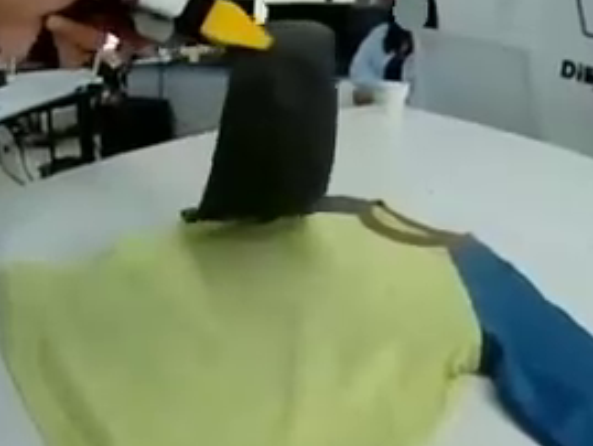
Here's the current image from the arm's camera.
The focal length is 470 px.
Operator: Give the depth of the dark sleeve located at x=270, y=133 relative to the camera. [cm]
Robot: 34.0 cm
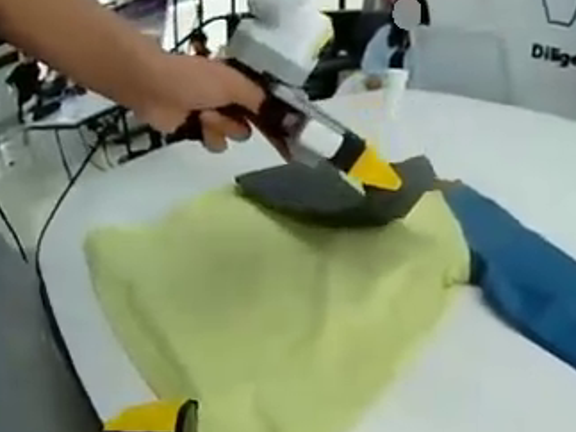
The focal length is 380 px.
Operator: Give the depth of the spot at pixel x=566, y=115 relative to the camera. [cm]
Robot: 201.3 cm
